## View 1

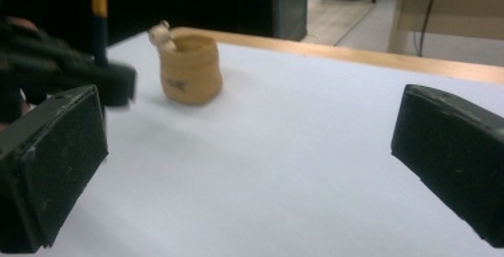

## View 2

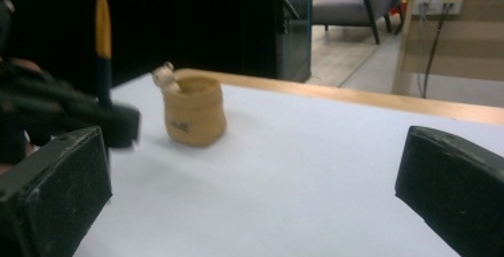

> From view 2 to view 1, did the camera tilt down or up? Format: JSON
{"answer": "down"}
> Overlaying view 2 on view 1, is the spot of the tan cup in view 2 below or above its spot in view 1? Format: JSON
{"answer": "below"}
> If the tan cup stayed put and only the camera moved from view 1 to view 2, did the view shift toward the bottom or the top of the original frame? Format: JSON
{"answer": "the top"}
